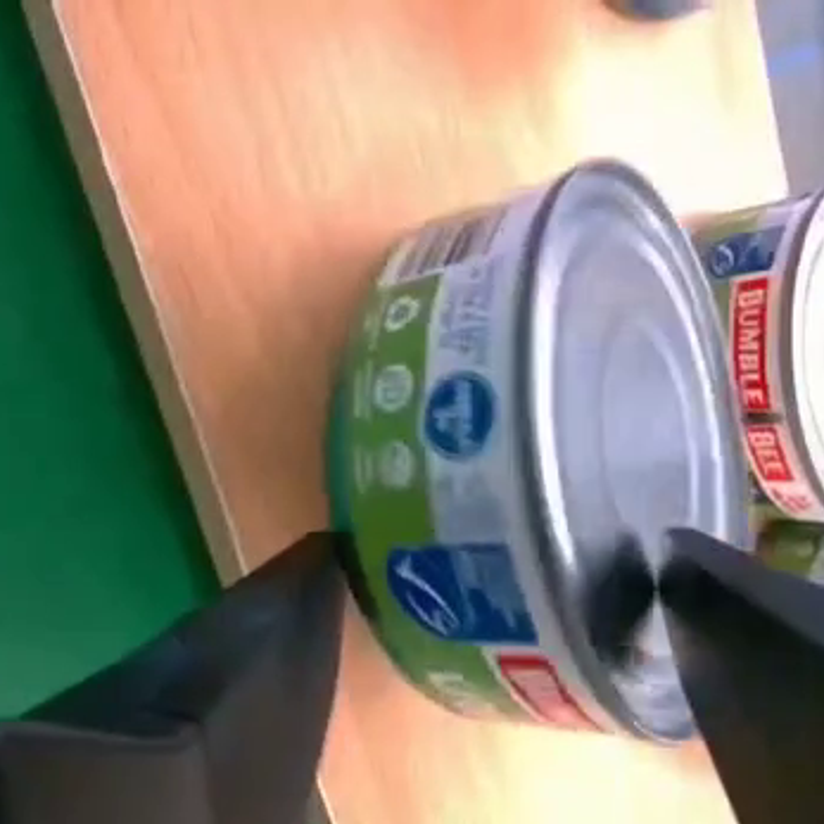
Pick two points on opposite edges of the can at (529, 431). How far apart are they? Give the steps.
Real size ≈ 7.2 cm
Edge pixels: (496, 205), (574, 728)
Size in the image = sqrt((574 - 496)^2 + (728 - 205)^2) = 529 px
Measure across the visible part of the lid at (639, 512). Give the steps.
Real size ≈ 7.9 cm
Edge pixels: (616, 166), (655, 737)
Size in the image = sqrt((655 - 616)^2 + (737 - 166)^2) = 572 px
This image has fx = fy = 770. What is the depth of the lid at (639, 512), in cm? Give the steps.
Depth = focal length * real size / size in the image = 770 * 7.9 / 572 = 10.6 cm
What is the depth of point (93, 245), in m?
0.147
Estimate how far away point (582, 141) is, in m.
0.169
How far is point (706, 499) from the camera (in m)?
0.125
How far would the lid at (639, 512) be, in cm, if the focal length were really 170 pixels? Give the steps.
Depth = focal length * real size / size in the image = 170 * 7.9 / 572 = 2.3 cm
